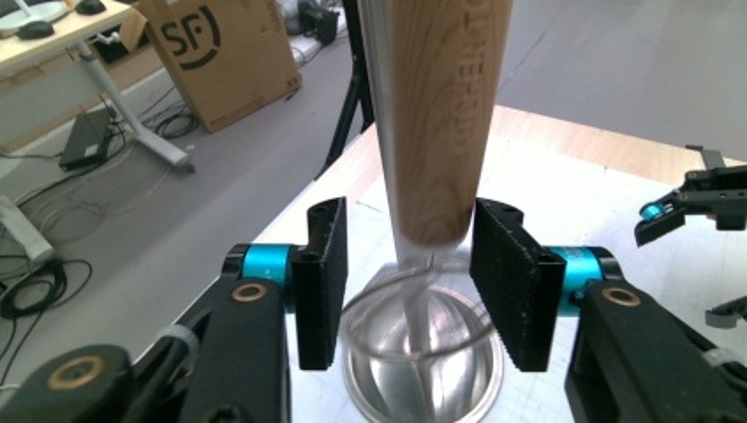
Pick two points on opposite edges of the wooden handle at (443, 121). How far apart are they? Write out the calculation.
True size ≈ 2.2 cm
Endpoints: (393, 121), (488, 122)
Apparent size = √((488 - 393)² + (122 - 121)²) = 95 px
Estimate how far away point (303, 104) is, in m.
1.766
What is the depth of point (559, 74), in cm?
168.3
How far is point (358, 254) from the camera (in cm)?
44.1
